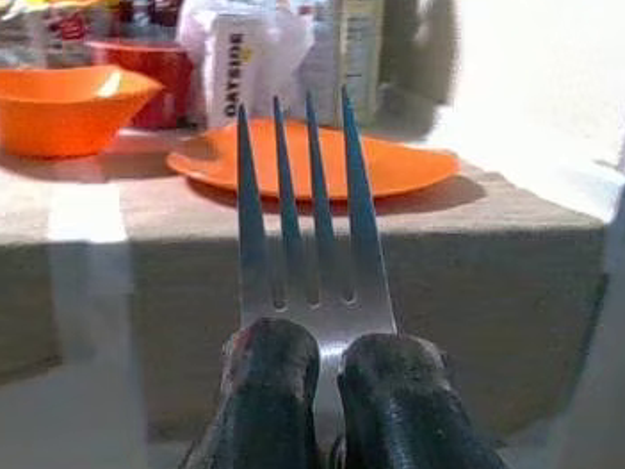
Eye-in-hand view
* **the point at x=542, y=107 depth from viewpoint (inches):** 24.3
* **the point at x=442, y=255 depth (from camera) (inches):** 19.2
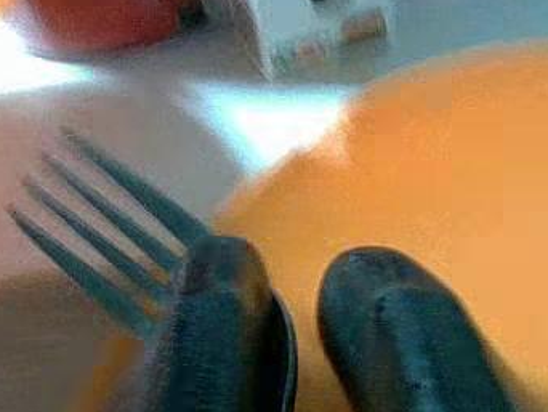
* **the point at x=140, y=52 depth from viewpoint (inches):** 9.2
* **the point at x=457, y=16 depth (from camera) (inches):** 8.6
